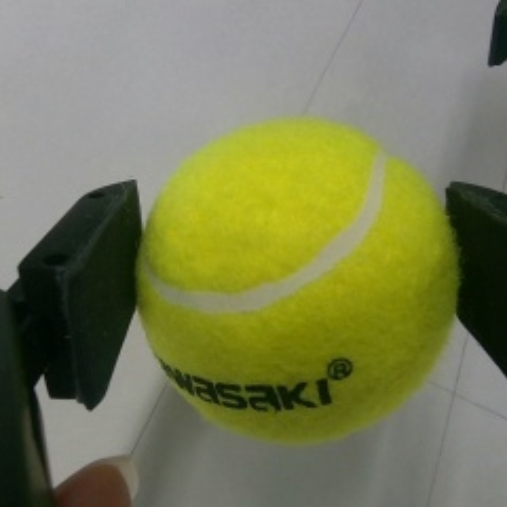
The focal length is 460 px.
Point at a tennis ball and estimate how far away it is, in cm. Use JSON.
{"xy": [296, 258], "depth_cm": 6.4}
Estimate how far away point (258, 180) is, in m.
0.069
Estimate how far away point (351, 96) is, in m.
0.209
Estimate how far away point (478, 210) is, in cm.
8.7
